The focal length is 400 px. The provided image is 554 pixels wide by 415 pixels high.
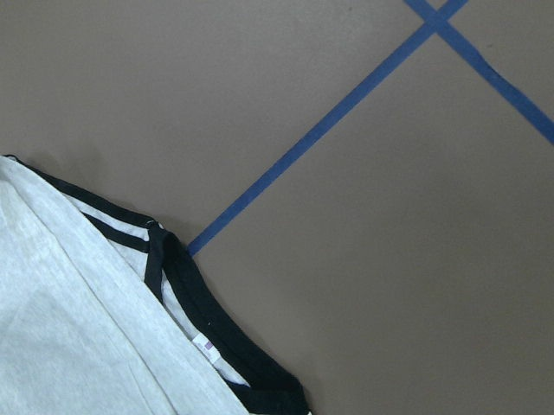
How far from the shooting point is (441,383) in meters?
0.273

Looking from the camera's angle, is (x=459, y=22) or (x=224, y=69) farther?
(x=224, y=69)

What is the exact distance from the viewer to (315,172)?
0.301m

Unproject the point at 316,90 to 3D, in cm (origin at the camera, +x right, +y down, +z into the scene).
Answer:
(2.9, -8.7, 30.1)

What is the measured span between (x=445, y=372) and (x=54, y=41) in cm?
43.8

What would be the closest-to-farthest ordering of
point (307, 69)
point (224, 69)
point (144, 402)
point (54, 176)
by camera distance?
point (307, 69) < point (224, 69) < point (144, 402) < point (54, 176)

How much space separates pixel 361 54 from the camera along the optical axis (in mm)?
291

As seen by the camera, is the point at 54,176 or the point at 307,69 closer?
the point at 307,69

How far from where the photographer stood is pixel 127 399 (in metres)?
0.351

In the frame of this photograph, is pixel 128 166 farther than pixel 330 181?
Yes

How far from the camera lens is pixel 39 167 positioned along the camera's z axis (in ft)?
1.263

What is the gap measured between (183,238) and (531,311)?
10.15 inches

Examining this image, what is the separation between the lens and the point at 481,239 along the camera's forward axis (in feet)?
0.875

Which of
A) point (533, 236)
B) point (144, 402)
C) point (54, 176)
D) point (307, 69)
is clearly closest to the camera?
point (533, 236)

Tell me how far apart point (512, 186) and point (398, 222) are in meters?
0.076

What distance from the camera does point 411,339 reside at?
0.915 ft

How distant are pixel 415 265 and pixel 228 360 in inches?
6.50

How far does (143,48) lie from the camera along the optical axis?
1.137 feet

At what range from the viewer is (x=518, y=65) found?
260mm

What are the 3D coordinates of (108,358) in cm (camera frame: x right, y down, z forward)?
(-15.1, 13.6, 35.6)

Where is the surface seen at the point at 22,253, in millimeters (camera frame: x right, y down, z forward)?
(-246, 46, 385)

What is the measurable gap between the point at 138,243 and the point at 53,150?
13.1cm

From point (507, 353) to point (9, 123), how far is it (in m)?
0.475
